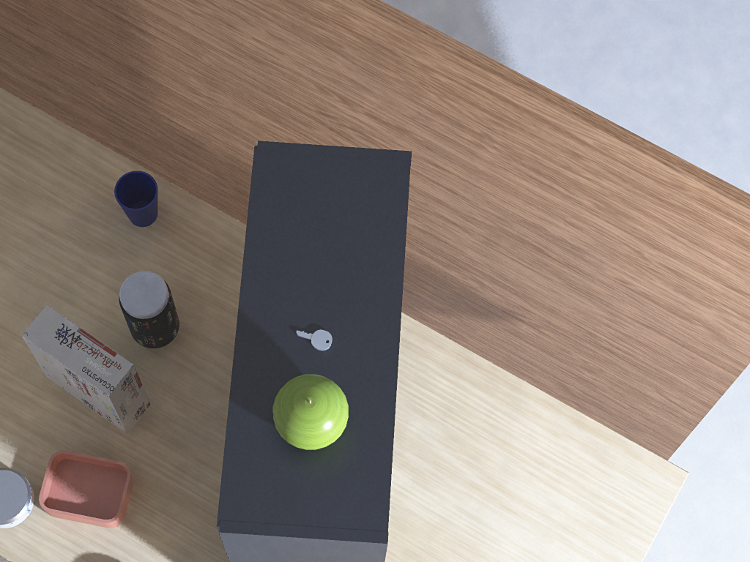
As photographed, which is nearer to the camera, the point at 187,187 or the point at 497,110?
the point at 497,110

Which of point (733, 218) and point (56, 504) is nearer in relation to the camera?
point (733, 218)

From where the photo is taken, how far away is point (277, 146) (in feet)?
5.996

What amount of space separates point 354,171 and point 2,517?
83.8 centimetres

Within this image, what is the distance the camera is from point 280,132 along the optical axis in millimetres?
2738

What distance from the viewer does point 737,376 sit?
257.6 cm

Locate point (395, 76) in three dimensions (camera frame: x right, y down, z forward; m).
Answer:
(0.030, -0.303, 2.306)

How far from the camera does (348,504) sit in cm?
168.3

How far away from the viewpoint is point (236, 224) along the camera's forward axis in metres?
2.481

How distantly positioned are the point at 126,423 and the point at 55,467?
12.9 cm

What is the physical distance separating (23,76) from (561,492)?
1540 mm

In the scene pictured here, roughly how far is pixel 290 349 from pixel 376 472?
170 millimetres

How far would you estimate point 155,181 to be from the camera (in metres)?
2.403

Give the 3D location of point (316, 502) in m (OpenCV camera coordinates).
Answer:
(-0.064, 0.240, 1.683)

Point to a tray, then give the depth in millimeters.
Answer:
(86, 489), 2324 millimeters

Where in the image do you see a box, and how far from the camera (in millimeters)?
(87, 369), 2174 millimeters

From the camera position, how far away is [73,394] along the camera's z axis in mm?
2361

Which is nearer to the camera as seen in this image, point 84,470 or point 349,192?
point 349,192

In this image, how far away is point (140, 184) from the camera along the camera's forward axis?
96.02 inches
